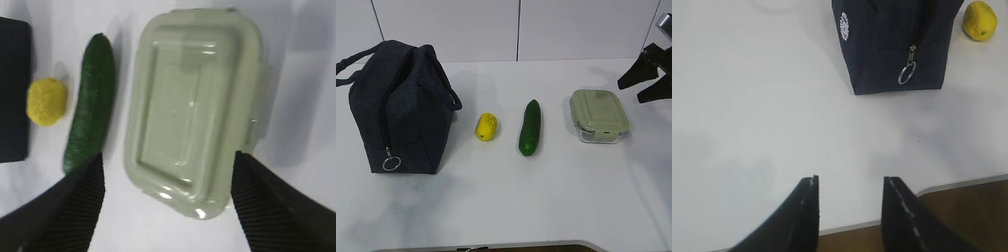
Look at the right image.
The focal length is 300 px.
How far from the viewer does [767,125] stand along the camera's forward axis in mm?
402

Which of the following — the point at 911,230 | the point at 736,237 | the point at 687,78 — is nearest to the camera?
the point at 911,230

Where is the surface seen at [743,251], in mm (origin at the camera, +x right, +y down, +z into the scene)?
(-22, 29, 72)

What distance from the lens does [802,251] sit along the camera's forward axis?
8.6 cm

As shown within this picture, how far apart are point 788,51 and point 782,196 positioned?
0.242 meters

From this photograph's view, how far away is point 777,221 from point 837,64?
0.409 metres

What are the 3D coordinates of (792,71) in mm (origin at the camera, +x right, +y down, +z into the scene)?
(-71, -82, 461)

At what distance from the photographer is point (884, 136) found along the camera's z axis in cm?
40.0

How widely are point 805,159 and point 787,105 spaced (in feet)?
0.296

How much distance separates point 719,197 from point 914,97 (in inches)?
11.30

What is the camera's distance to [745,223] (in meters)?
0.328

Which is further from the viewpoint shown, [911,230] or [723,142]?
[723,142]

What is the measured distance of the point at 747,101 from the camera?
42.3 cm

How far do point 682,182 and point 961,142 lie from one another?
0.342 meters

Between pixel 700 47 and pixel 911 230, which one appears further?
pixel 700 47

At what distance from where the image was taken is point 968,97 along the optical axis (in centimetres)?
44.7

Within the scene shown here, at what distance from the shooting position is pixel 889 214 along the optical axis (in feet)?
0.340

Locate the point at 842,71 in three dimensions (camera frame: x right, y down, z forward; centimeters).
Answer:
(0.5, -8.3, 46.6)

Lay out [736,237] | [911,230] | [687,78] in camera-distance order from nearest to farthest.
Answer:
[911,230] < [736,237] < [687,78]

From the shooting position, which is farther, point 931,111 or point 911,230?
point 931,111

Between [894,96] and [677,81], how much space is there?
308 mm

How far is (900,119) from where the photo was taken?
1.371ft

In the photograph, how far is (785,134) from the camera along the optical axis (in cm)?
39.6
